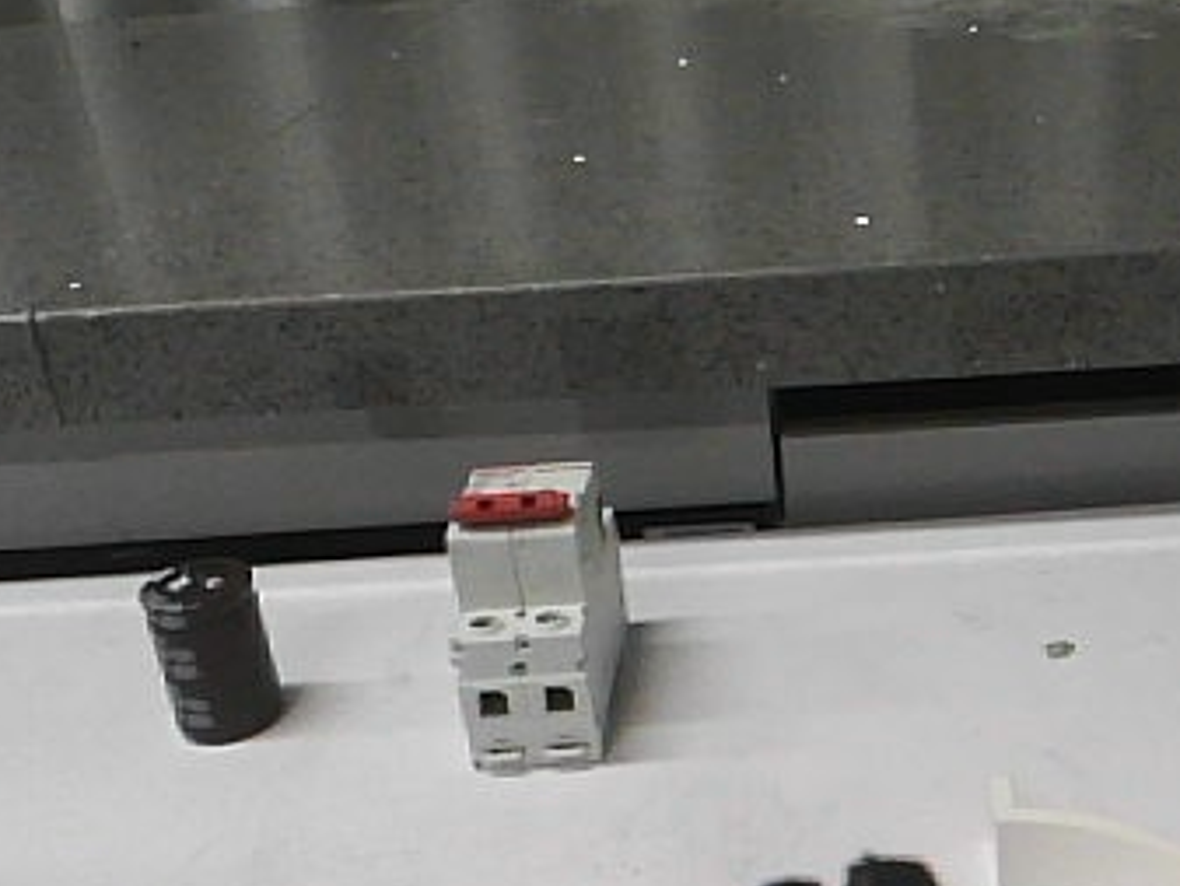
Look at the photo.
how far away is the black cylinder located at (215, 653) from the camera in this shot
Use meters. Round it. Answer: 0.48
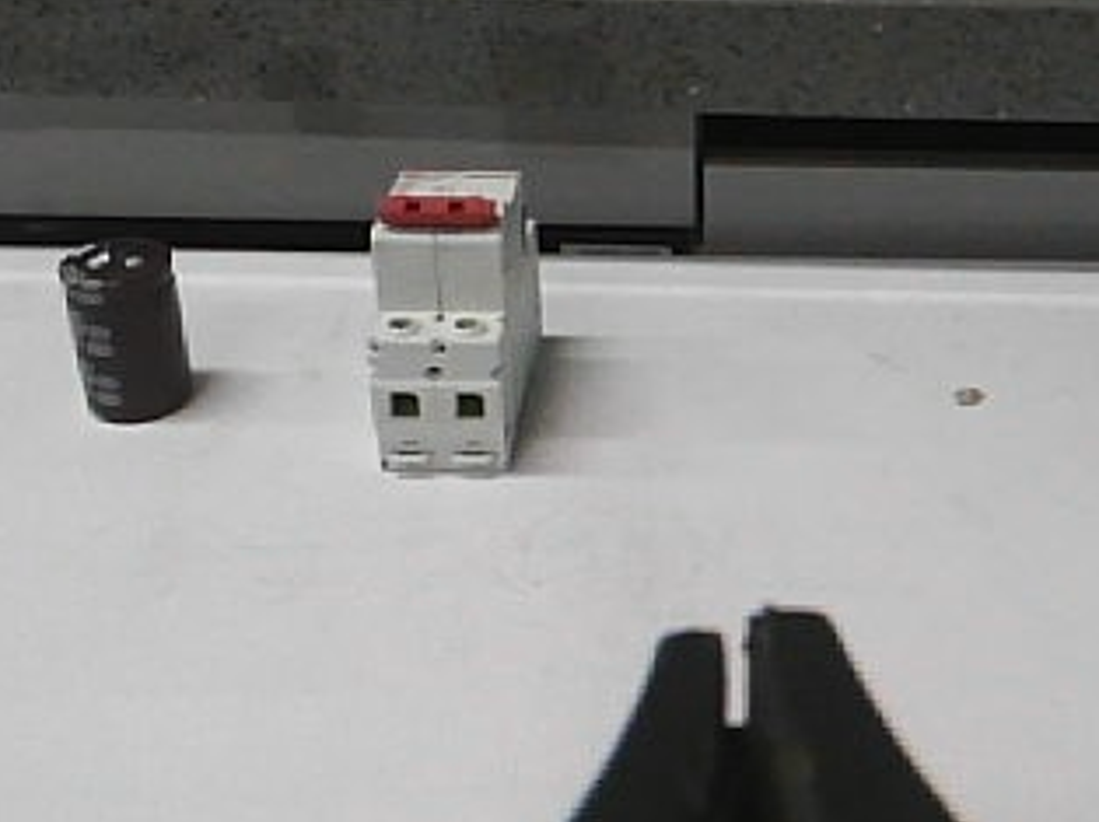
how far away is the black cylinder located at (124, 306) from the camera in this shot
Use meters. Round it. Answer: 0.48
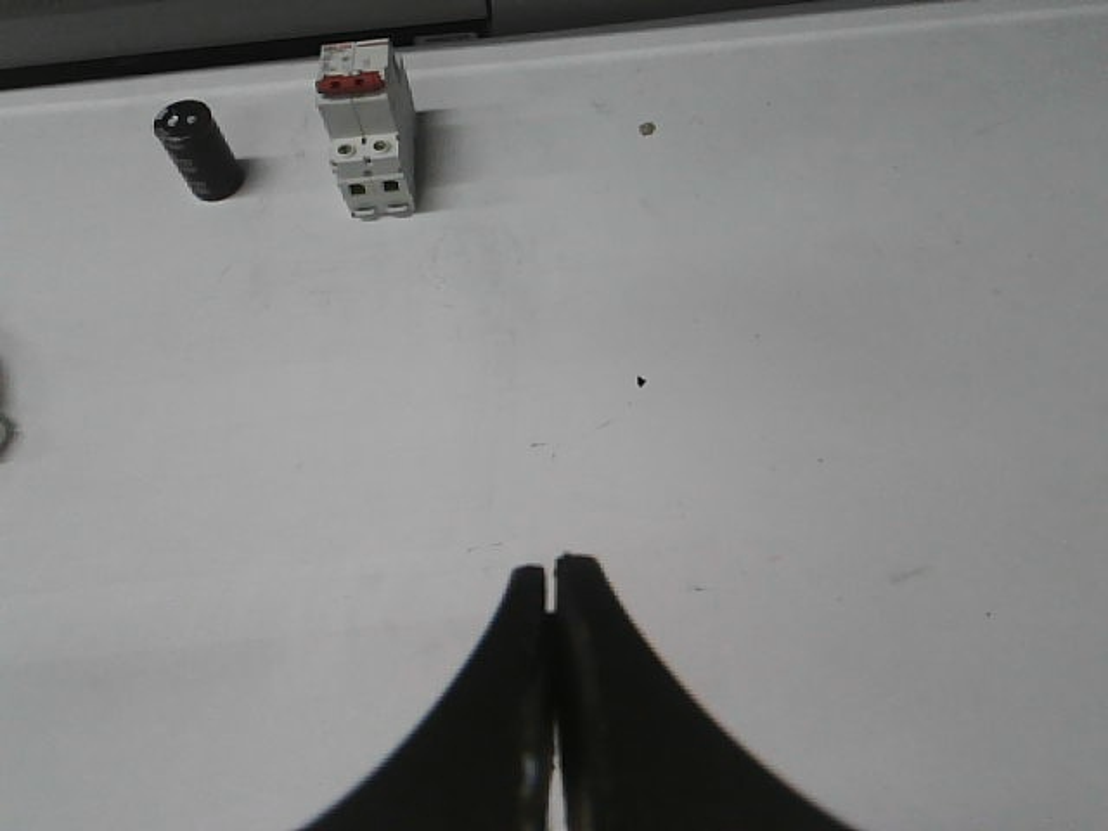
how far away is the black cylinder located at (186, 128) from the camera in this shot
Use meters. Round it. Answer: 0.44
